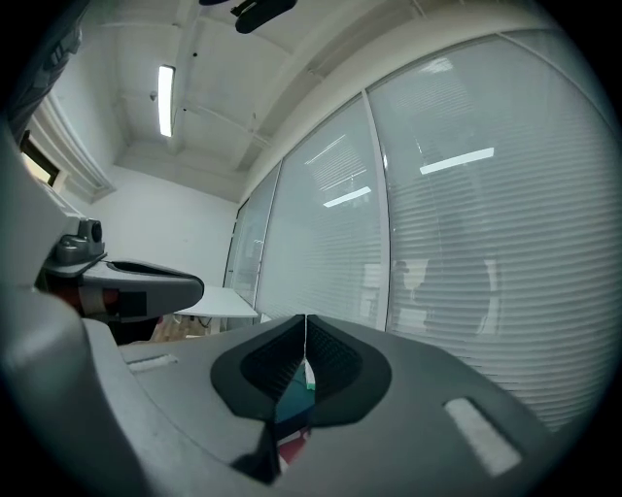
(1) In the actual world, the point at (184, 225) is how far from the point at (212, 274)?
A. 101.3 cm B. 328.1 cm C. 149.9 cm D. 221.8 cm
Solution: A
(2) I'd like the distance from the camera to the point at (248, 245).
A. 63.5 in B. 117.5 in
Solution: A
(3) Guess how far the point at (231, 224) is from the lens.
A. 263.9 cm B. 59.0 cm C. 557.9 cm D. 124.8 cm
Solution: A
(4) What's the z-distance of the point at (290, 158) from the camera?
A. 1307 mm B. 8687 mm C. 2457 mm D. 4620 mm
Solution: A
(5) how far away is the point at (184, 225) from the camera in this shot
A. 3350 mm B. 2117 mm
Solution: B
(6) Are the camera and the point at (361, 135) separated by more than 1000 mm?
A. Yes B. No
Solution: B
